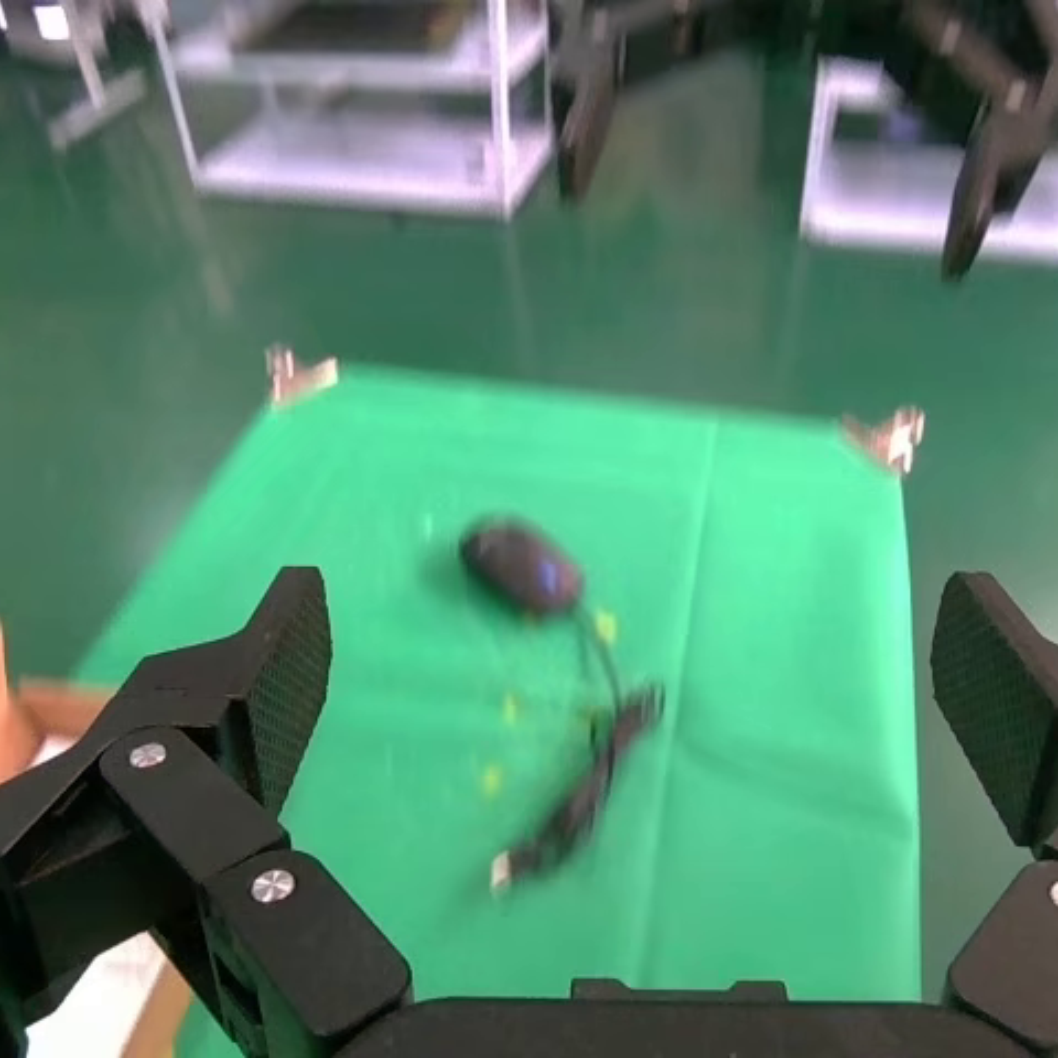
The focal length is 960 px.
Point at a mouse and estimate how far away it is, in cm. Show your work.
Position in the image: (516, 560)
Endpoints: (477, 522), (565, 610)
Size in pixels = √((565 − 477)² + (610 − 522)²) = 124 px
Actual size ≈ 8.9 cm
Depth = focal length × actual size ÷ size in pixels = 960 × 8.9 ÷ 124 = 68.9 cm
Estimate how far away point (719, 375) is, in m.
2.040
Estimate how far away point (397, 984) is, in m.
0.076
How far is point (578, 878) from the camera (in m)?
0.548
